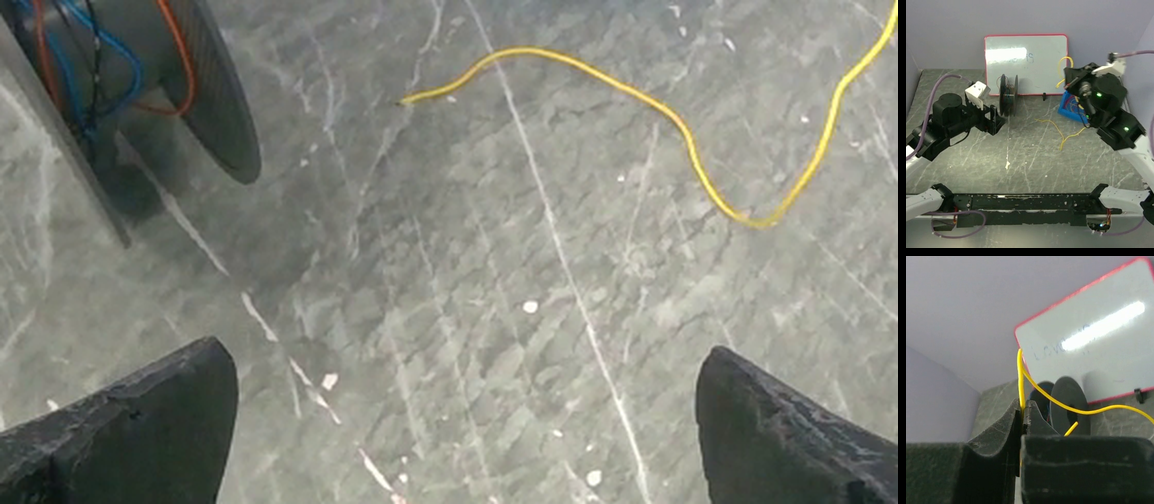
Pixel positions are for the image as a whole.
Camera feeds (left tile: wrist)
camera to the spool at <130, 31> distance pls
Use inches. A rough figure will do. Answer: approx. 14 in
Is the spool at <130, 31> to the gripper's left or to its right? Answer: left
